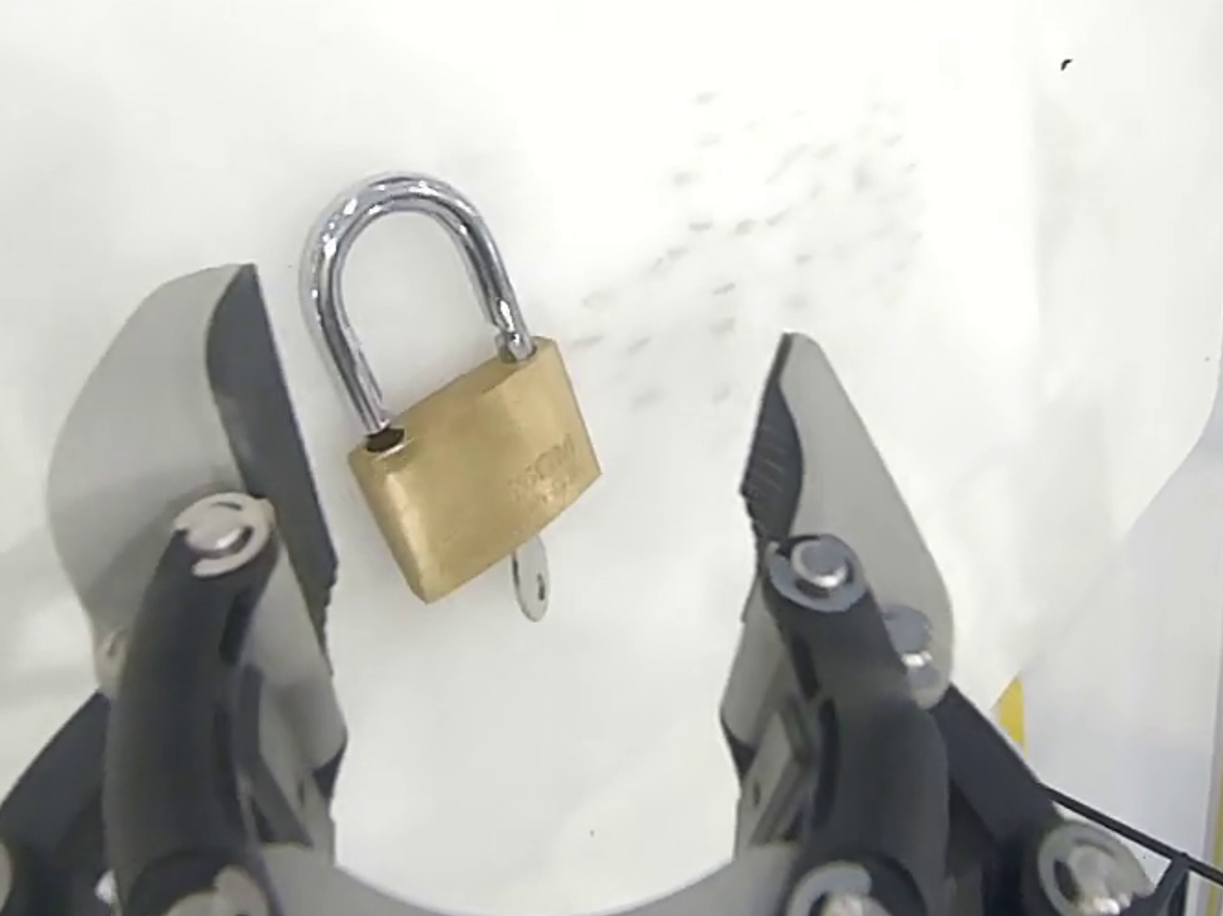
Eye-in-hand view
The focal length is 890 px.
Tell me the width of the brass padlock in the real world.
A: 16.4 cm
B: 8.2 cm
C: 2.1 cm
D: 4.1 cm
D: 4.1 cm
